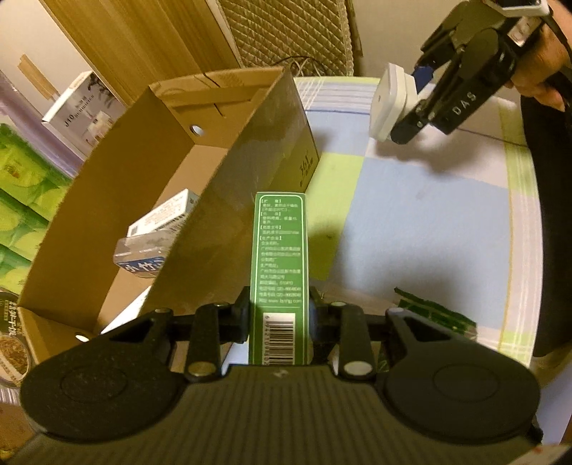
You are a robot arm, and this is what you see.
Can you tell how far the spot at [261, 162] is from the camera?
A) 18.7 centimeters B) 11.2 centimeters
A)
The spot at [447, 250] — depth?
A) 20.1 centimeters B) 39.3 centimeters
A)
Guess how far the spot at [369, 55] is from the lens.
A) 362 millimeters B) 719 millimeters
B)
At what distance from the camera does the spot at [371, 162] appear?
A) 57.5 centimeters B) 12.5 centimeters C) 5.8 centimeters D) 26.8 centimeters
D)
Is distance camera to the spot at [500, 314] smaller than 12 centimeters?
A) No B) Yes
A)
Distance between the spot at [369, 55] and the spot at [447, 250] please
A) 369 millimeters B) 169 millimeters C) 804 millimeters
C)
